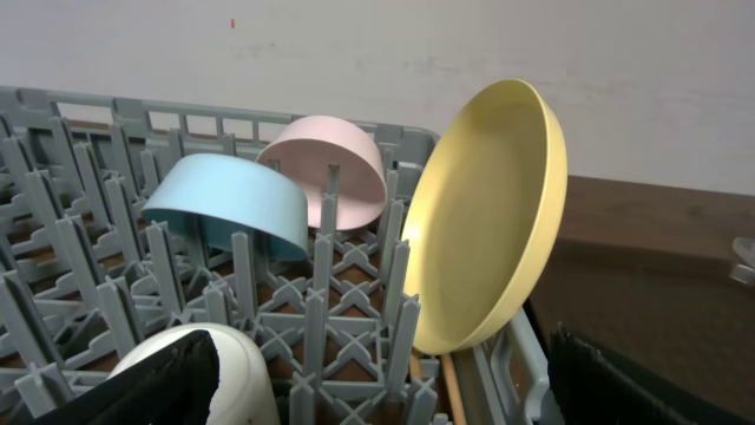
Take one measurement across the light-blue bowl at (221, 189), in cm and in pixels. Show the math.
Actual span ≈ 9.9 cm
Edges: (159, 185), (306, 222)
Span in the image = √((306 - 159)² + (222 - 185)²) = 152 px
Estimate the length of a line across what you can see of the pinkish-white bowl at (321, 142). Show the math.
Actual span ≈ 11.9 cm
Edges: (292, 122), (372, 221)
Span in the image = √((372 - 292)² + (221 - 122)²) = 127 px
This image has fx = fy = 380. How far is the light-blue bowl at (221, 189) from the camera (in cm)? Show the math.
Distance = focal length × actual span / span in the image = 380 × 9.9 / 152 = 24.8 cm
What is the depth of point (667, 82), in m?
0.560
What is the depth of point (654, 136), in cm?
60.4
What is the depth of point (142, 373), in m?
0.072
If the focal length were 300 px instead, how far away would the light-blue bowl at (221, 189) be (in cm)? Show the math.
Distance = focal length × actual span / span in the image = 300 × 9.9 / 152 = 19.5 cm
